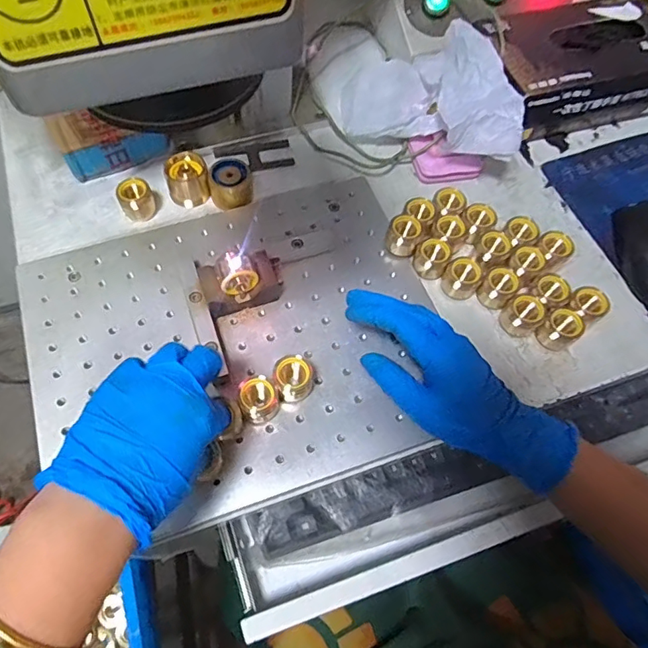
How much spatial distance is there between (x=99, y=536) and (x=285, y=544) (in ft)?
0.72

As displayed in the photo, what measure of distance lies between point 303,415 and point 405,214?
21.5 centimetres

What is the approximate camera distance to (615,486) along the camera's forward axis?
13.72 inches

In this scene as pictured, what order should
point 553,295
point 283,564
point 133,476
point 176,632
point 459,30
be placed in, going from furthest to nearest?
point 176,632, point 459,30, point 553,295, point 283,564, point 133,476

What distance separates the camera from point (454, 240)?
18.58 inches

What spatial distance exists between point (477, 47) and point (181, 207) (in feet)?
1.09

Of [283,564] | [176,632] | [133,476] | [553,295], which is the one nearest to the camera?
[133,476]

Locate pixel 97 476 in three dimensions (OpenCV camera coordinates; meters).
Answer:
(-0.111, 0.075, 0.236)

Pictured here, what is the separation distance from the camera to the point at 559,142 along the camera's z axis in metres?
0.56

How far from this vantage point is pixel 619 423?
47.8cm

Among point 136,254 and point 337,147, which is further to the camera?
point 337,147

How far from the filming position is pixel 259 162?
51.5 cm

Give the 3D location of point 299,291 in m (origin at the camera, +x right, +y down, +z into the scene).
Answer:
(-0.023, -0.028, 0.441)

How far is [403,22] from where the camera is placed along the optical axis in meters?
0.57

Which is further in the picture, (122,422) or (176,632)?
(176,632)

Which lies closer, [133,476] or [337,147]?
[133,476]

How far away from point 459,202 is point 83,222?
0.36 m

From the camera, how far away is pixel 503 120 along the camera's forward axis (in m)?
0.46

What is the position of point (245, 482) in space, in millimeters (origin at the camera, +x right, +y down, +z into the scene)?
(-59, 118, 365)

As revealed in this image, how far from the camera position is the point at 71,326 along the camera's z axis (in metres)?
0.41

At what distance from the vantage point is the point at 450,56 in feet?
1.73

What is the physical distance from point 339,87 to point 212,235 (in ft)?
0.78

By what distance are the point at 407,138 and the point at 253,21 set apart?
0.40 meters
